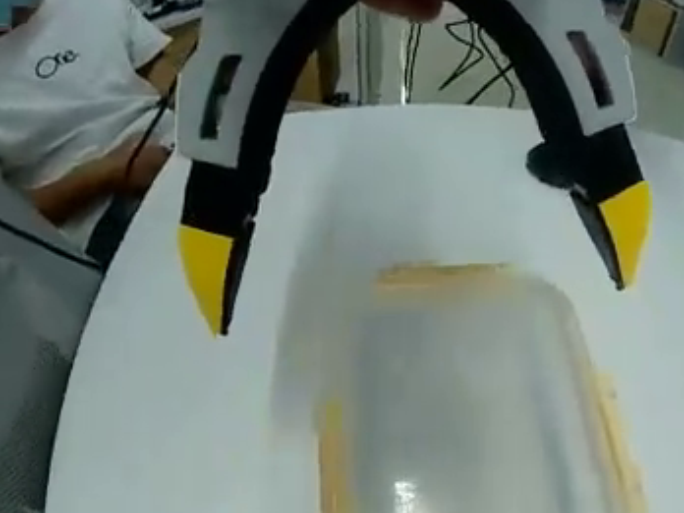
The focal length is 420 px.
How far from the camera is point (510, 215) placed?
316mm

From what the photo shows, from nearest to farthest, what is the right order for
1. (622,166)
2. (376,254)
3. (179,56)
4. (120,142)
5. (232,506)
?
(622,166) < (232,506) < (376,254) < (120,142) < (179,56)

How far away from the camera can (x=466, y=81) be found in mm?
2115

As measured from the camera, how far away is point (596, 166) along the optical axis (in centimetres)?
11.5

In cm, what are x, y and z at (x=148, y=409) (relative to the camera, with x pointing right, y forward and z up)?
(-13.3, 24.1, -8.9)

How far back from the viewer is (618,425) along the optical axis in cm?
18.6

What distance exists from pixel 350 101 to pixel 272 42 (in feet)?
6.556

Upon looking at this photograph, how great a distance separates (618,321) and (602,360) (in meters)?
0.038

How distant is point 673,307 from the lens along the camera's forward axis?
23.8cm

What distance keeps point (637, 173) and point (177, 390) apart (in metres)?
0.271

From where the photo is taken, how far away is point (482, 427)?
0.201 meters

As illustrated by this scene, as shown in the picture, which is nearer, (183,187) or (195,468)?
(195,468)

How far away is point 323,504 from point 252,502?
40 mm

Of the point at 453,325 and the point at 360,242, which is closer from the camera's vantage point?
the point at 453,325

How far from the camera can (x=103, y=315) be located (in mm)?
306

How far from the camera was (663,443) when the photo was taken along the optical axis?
172 millimetres

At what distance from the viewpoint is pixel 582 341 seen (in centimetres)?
22.9

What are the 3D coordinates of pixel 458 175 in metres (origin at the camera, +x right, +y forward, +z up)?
(0.100, 0.357, 0.075)

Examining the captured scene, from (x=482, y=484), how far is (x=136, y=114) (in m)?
0.787

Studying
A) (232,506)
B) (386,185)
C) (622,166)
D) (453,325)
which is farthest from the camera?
(386,185)

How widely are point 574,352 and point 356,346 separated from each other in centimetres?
13.8

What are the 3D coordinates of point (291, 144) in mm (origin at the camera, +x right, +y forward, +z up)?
(-56, 427, 119)

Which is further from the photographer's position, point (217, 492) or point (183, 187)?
point (183, 187)
